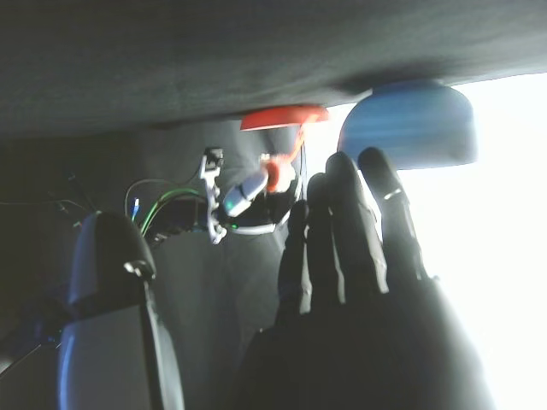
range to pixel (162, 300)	29.3 inches
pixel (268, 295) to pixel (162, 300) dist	11.8 inches
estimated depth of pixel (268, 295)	32.0 inches
